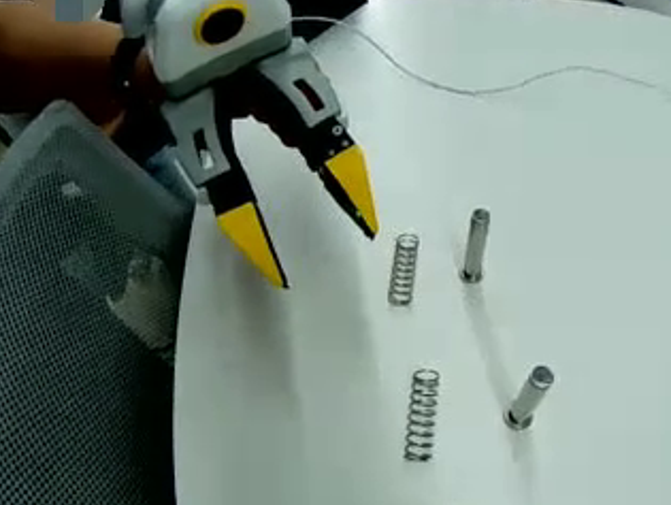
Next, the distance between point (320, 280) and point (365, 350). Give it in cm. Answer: roughly 6.5cm
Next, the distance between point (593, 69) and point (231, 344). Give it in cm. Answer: roughly 53.5cm
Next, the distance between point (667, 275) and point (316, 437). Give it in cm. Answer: roughly 28.0cm
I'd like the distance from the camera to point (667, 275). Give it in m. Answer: roughly 0.273m
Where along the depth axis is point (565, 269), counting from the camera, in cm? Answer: roughly 28.9cm
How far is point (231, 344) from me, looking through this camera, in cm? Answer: roughly 29.4cm
